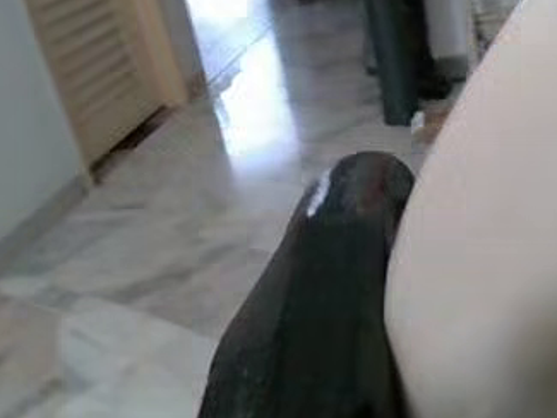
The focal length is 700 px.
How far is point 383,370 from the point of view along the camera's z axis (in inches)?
2.34

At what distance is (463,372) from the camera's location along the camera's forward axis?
58 mm

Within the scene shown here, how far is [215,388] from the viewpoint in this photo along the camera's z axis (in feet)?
0.229

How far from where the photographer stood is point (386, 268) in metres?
0.065
